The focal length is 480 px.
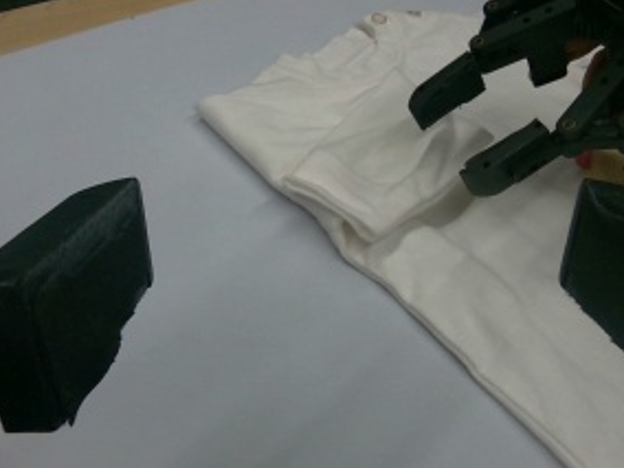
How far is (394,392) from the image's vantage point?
0.20m

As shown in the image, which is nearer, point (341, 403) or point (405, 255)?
point (341, 403)

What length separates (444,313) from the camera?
22.3cm

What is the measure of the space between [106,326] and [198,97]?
266 millimetres

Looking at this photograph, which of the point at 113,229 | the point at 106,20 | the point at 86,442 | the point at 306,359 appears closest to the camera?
the point at 113,229

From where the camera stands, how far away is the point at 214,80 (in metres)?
0.33

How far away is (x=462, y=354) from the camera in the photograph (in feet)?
0.70

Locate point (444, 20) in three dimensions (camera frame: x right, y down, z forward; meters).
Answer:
(0.113, -0.182, 0.398)

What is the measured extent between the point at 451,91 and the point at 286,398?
169 mm

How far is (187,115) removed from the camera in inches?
12.07

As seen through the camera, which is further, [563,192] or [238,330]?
[563,192]

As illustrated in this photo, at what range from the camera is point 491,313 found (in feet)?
0.73

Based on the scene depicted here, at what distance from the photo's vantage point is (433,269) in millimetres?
238

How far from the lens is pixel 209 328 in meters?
0.21

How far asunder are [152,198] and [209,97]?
0.08 m

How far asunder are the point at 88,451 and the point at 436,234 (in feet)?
0.61

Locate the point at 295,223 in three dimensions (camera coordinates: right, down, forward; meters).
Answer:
(-0.009, -0.006, 0.257)

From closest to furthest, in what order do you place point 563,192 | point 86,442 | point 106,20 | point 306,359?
point 86,442, point 306,359, point 563,192, point 106,20

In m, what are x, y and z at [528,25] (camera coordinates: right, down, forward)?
(0.102, -0.098, 0.219)

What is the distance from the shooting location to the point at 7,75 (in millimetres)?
316

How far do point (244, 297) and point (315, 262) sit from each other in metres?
0.04

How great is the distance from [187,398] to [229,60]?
0.25 meters

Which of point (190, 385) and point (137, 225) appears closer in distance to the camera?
point (137, 225)
